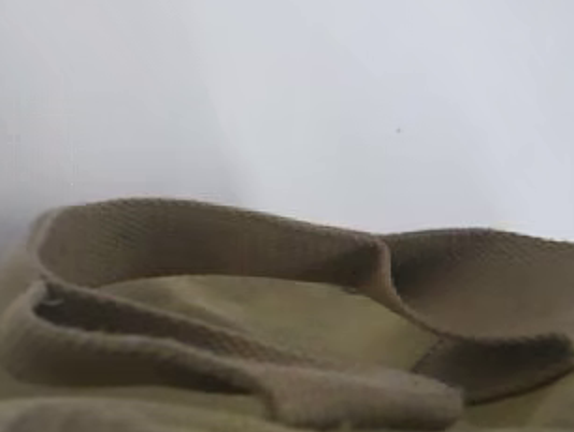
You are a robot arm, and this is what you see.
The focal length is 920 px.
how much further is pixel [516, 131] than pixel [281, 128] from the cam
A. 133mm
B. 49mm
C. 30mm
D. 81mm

A

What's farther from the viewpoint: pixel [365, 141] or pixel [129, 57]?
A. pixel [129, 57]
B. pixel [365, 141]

B

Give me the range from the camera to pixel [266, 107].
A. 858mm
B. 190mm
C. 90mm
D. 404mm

D

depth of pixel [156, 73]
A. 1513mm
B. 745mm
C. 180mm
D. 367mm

D

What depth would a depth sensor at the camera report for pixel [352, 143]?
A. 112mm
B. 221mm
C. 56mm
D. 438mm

D

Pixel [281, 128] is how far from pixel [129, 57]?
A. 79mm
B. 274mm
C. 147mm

A

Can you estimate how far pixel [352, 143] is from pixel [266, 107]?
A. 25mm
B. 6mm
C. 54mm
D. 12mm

C

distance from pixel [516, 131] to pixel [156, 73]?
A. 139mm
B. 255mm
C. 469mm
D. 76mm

B

